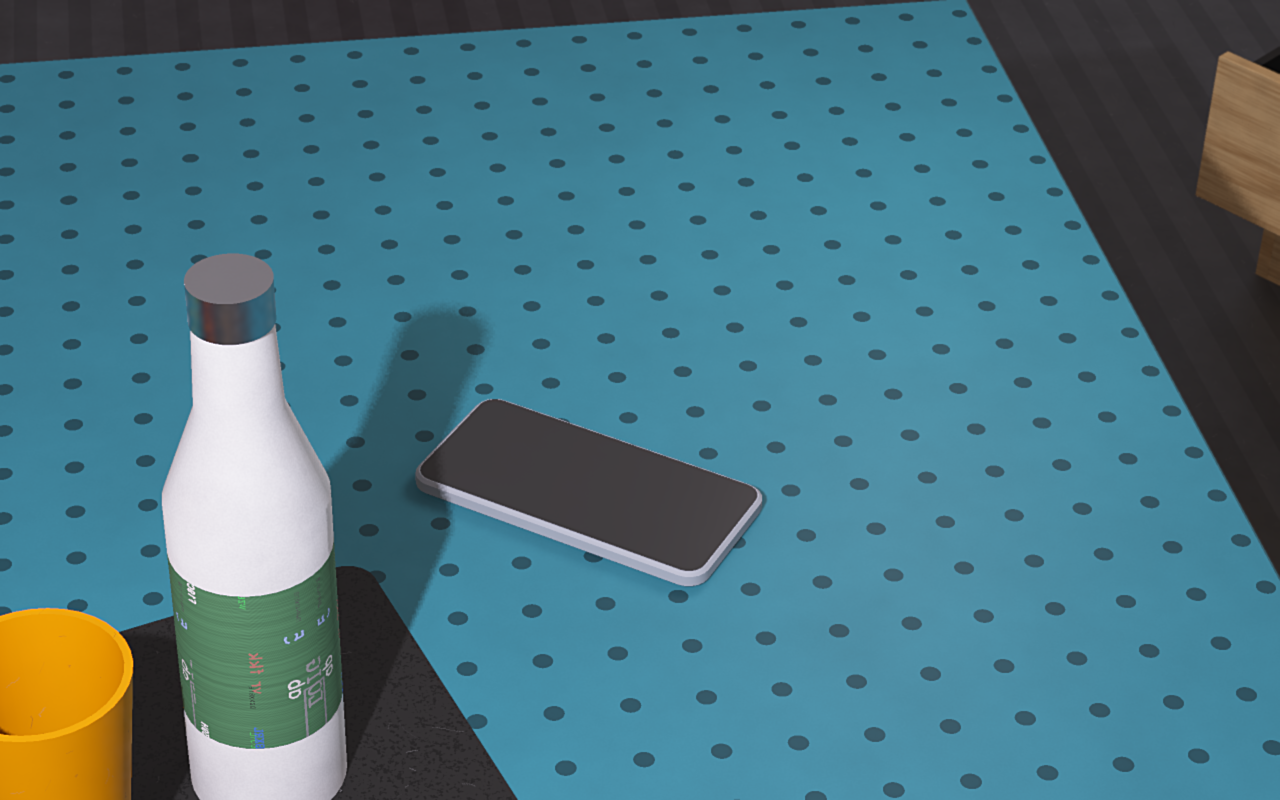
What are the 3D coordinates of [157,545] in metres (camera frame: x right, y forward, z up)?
(-0.205, 1.181, -0.062)

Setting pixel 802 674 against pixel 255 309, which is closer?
pixel 255 309

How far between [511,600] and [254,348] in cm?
25.3

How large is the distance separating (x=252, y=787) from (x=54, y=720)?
0.258 feet

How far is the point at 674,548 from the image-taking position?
1174mm

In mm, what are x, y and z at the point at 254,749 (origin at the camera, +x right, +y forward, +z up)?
(-143, 1028, -129)

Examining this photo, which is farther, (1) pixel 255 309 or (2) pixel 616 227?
(2) pixel 616 227

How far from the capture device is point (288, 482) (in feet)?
3.181

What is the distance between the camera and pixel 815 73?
1.506 metres

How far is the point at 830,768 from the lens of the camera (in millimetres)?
1084

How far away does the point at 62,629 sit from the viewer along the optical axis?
0.994 m

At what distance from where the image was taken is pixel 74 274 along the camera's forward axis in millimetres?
1340

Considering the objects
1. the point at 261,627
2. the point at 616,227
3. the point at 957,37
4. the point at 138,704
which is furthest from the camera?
the point at 957,37

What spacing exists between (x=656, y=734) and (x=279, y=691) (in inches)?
6.43

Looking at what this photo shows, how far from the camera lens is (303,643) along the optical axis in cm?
100.6

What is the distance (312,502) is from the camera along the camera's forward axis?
0.980 metres

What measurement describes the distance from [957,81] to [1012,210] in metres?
0.127
